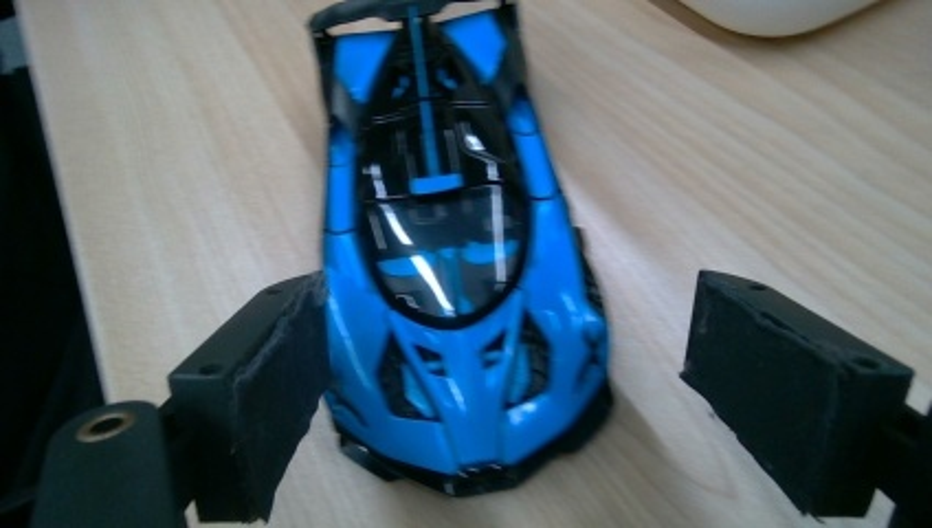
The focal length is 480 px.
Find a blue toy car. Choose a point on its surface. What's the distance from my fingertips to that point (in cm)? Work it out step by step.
Where the fingertips would meet: pixel (503, 291), depth ≈ 11.2 cm
Blue toy car: pixel (467, 328), depth ≈ 10.9 cm
Forward = object depth − fingertip depth = 10.9 − 11.2 = -0.3 cm
Right of the fingertips ≈ -0.8 cm
Down from the fingertips ≈ 0.8 cm
Straight-line distance = √(forward² + right² + down²) = √((-0.3)² + (-0.8)² + 0.8²) = 1.2 cm
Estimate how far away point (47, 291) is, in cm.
21.0
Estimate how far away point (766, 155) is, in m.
0.155
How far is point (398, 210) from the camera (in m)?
0.123
